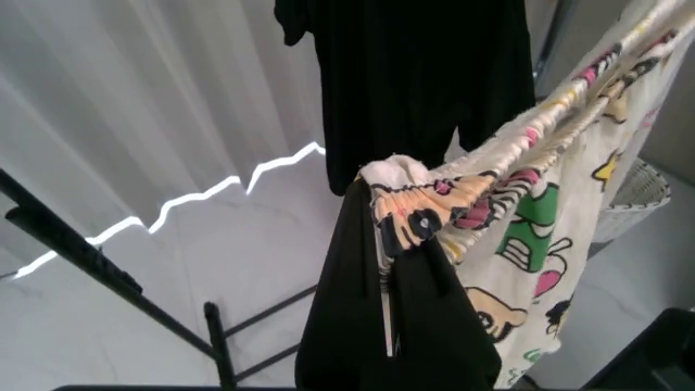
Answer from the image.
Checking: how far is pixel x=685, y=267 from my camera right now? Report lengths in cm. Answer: I'd estimate 108.2 cm.
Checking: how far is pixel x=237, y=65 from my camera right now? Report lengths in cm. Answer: I'd estimate 123.3 cm.
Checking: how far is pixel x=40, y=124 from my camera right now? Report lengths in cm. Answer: I'd estimate 107.0 cm.
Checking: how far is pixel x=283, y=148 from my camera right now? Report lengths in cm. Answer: I'd estimate 155.8 cm.
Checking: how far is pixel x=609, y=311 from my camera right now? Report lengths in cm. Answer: I'd estimate 102.3 cm.
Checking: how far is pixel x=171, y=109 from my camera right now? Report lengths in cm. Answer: I'd estimate 123.4 cm.
